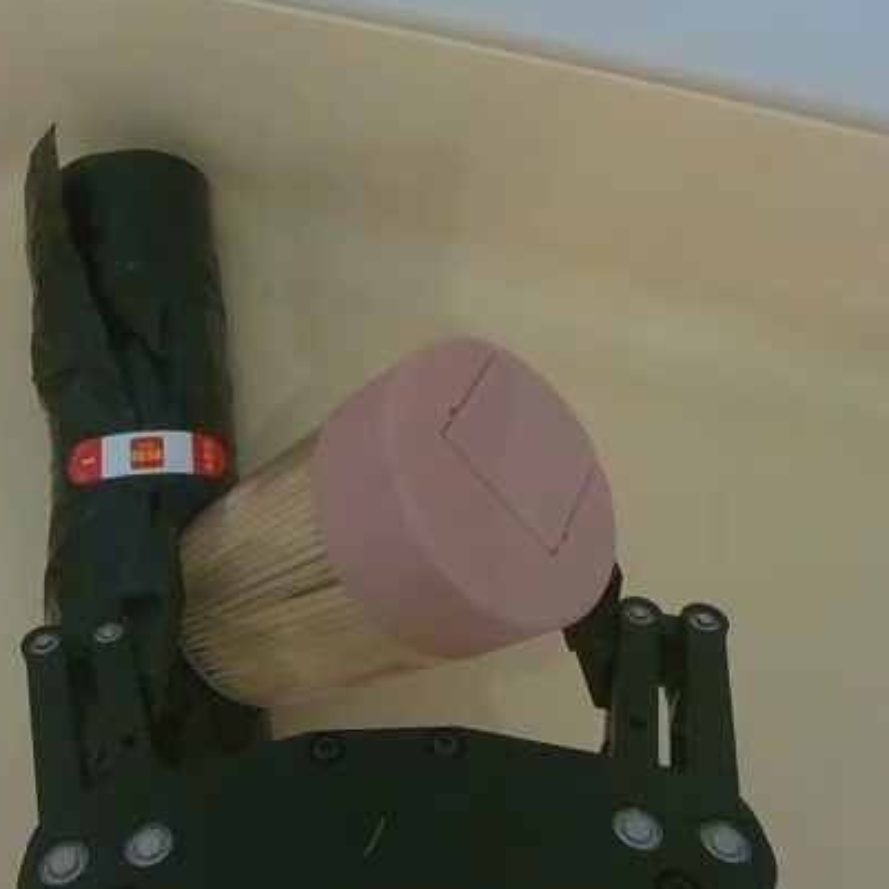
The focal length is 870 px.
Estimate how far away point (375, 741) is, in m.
0.114
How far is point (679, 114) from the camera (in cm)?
19.3
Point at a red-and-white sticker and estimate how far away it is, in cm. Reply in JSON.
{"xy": [109, 457], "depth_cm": 19.6}
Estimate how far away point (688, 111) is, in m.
0.192
